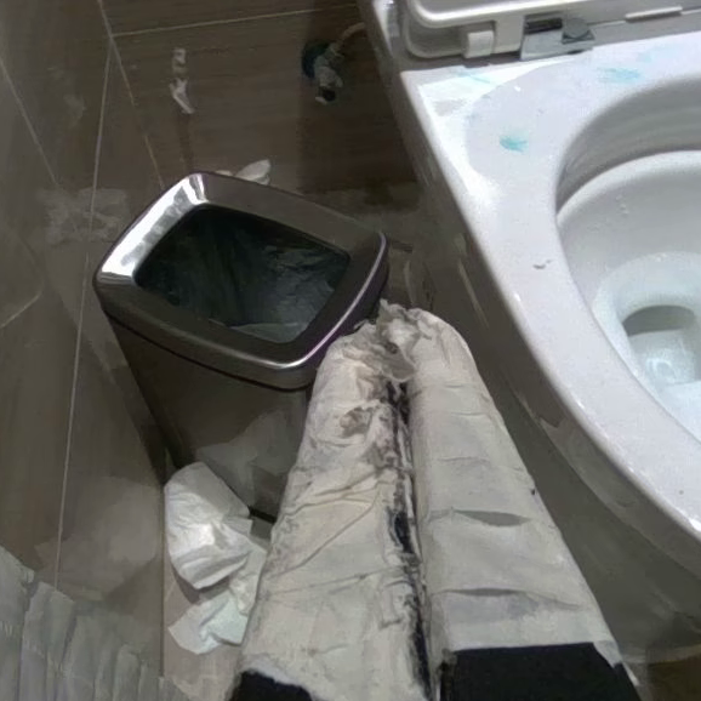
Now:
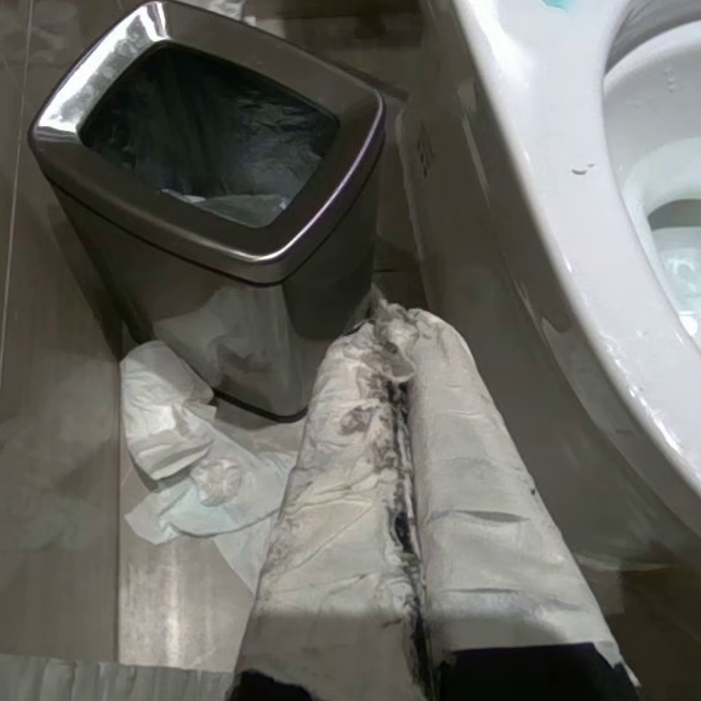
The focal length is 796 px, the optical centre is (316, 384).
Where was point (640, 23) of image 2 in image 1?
[590, 162]
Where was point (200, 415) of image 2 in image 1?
[237, 529]
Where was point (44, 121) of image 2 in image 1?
[106, 268]
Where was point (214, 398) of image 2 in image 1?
[250, 514]
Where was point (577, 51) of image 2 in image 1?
[533, 179]
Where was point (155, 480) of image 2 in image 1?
[197, 591]
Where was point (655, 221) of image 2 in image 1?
[630, 326]
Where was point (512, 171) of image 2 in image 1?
[487, 271]
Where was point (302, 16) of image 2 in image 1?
[319, 190]
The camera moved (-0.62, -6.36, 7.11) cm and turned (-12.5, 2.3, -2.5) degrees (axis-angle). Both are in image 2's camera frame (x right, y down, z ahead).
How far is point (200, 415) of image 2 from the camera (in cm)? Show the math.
Match in image 1: (237, 529)
Lens distortion: small
Without the rotation = (237, 529) rotated by (12.5, -2.3, 2.5) degrees = (203, 350)
Parallax in y = 350 - 415 = -65 px
Pixels from centre = 350 - 384 = -34 px
Depth = (focal length × move down - pixels from centre × move ahead) / parallax = (796 × (-6.36) - (-34) × 7.11) / (-65) = (-5062.56 - (-241.74)) / (-65) = -4820.82 / (-65) = 74.2 cm
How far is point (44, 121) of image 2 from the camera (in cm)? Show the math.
Match in image 1: (106, 268)
Lens distortion: small
Without the rotation = (106, 268) rotated by (12.5, -2.3, 2.5) degrees = (67, 68)
Parallax in y = 68 - 121 = -53 px
Pixels from centre = 68 - 384 = -316 px
Depth = (focal length × move down - pixels from centre × move ahead) / parallax = (796 × (-6.36) - (-316) × 7.11) / (-53) = (-5062.56 - (-2246.76)) / (-53) = -2815.8 / (-53) = 53.1 cm
